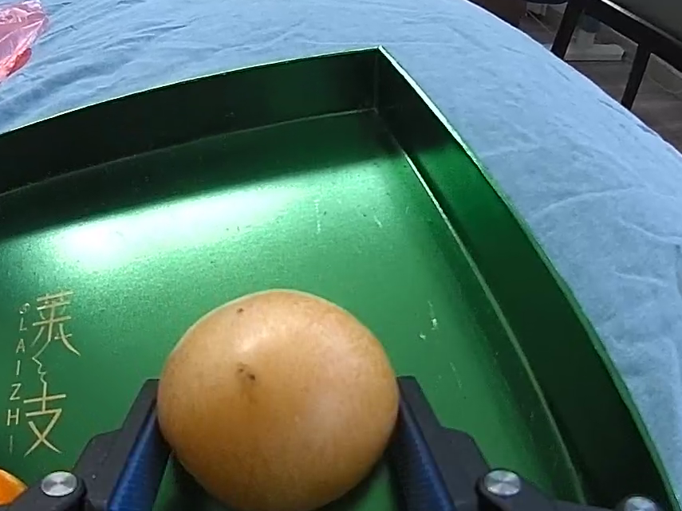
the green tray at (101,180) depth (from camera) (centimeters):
20.7
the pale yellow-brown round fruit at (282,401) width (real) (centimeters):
4.9
